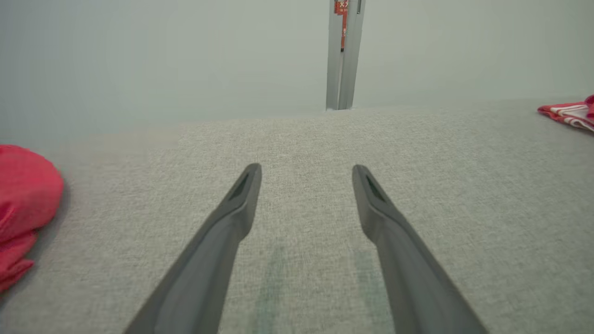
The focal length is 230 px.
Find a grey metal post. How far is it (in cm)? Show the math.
Location: (343, 56)
Opposite edges: (327, 53), (358, 55)
Size in pixels = sqrt((358 - 327)^2 + (55 - 53)^2) = 31 px
Physical size ≈ 7.8 cm
Distance = focal length * physical size / size in pixels = 230 * 7.8 / 31 = 57.9 cm
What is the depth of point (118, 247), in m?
0.141
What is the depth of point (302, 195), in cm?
17.1
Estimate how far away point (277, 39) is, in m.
0.514
